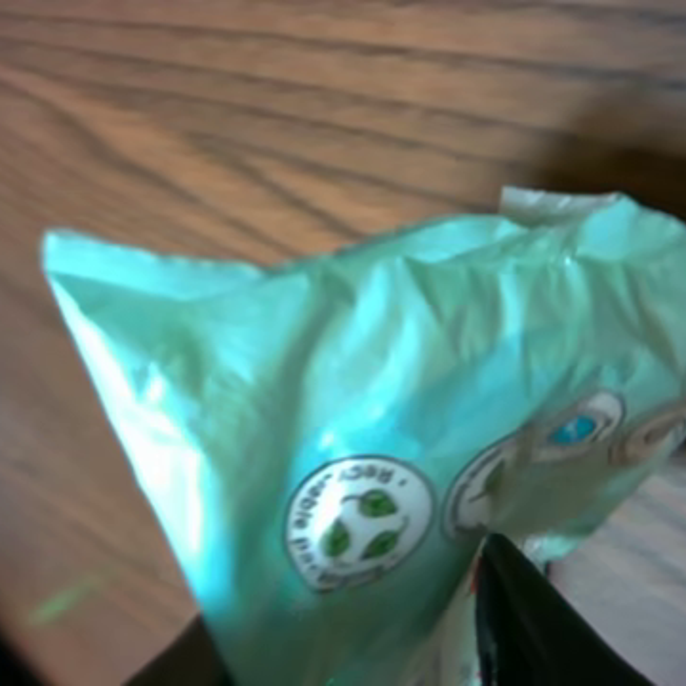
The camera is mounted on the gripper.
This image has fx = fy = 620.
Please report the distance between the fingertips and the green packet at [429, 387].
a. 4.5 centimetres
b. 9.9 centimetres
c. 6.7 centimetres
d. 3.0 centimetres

a

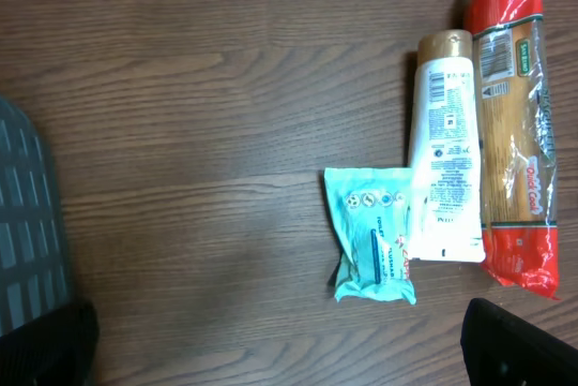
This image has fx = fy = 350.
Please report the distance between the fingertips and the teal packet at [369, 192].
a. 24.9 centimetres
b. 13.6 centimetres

a

